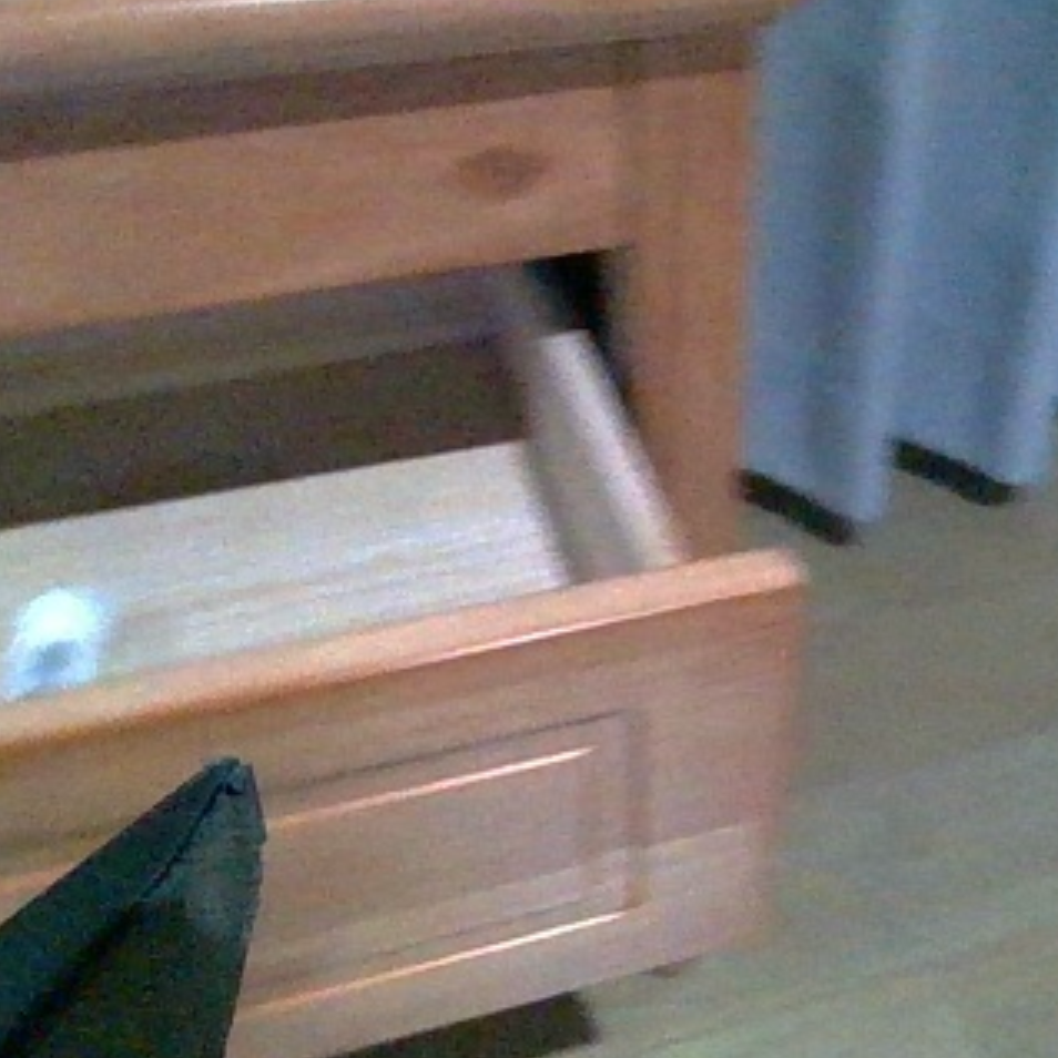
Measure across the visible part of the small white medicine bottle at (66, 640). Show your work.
Physical span ≈ 2.9 cm
Opposite edges: (11, 640), (104, 640)
Span in pixels = 104 − 11 = 93 px
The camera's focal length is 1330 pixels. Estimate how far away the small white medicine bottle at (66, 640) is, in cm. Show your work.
Depth = focal length × physical span ÷ span in pixels = 1330 × 2.9 ÷ 93 = 41.5 cm
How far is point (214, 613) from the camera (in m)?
0.433
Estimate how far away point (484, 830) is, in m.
0.305
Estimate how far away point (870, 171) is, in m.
0.781
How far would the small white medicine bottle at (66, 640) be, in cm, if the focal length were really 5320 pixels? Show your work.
Depth = focal length × physical span ÷ span in pixels = 5320 × 2.9 ÷ 93 = 165.9 cm
